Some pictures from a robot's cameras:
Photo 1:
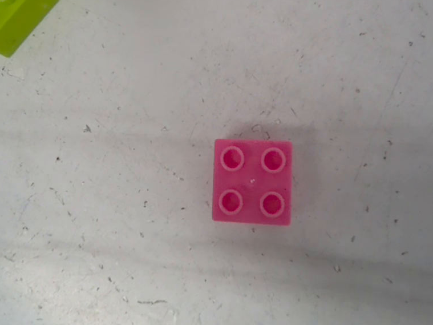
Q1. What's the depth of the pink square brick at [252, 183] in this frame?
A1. Looks like 15.7 cm.

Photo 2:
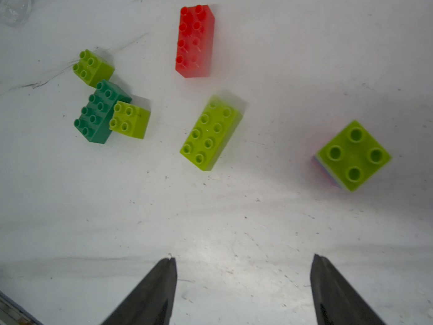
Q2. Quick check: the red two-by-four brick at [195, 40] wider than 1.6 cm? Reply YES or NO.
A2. YES

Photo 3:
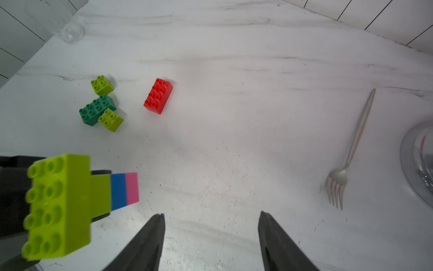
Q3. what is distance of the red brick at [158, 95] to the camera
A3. Its depth is about 30.5 cm.

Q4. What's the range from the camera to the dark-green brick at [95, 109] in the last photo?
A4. 31.3 cm or so.

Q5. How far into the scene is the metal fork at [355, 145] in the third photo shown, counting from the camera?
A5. Close to 26.3 cm.

